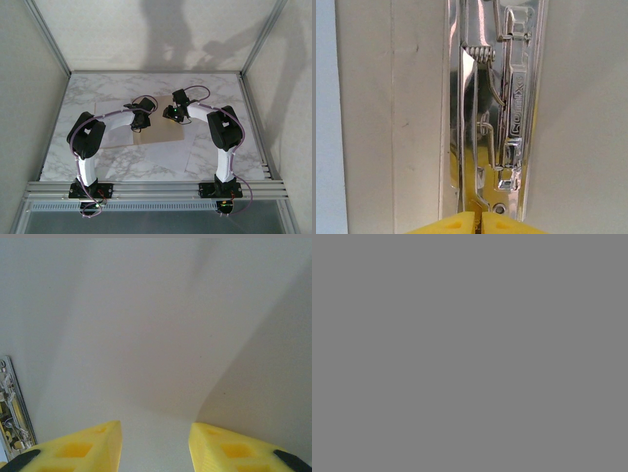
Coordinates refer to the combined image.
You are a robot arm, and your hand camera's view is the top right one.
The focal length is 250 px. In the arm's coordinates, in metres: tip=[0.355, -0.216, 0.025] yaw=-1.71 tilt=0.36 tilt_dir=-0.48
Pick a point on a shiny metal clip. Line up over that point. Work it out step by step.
Shiny metal clip: at (490, 123)
Going straight down, the gripper lands at: (476, 212)
Offset right in the image ≈ 0.004 m
Offset up in the image ≈ 0.038 m
Image right, in the arm's axes = (cos(yaw), sin(yaw)) = (cos(-1.71), sin(-1.71)) = (-0.139, -0.990)
Image up, in the arm's axes = (-sin(yaw), cos(yaw)) = (0.990, -0.139)
Move = offset right × image right + offset up × image up = 0.004 × (-0.139, -0.990) + 0.038 × (0.990, -0.139) = (0.037, -0.009) m
Target = tip + move = (0.355, -0.216) + (0.037, -0.009) = (0.392, -0.225) m
Length of the move = √(0.037² + (-0.009)²) = 0.038 m
Already lined up (within 0.02 m)? 0.038 ≥ 0.02, so no
